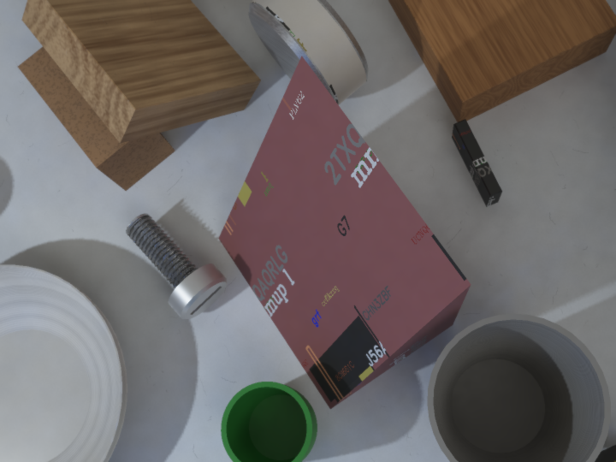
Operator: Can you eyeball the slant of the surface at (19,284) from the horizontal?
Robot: 48 degrees
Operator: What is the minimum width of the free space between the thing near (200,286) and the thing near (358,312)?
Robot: 14 millimeters
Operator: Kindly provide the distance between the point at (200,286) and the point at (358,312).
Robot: 112 millimeters
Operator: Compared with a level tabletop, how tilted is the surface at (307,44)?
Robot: 24 degrees
